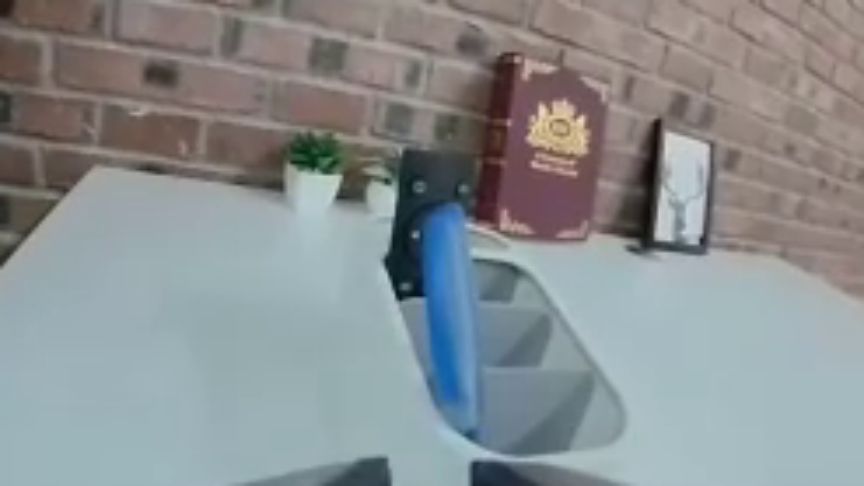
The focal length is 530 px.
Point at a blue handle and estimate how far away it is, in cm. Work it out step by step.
Pixel: (449, 288)
Edge pixels: (443, 204), (458, 431)
Apparent size = √((458 - 443)² + (431 - 204)²) = 227 px
Actual size ≈ 7.5 cm
Depth = focal length · actual size / apparent size = 530 · 7.5 / 227 = 17.5 cm
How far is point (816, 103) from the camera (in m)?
0.948
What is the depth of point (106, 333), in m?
0.291
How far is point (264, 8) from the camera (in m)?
0.561
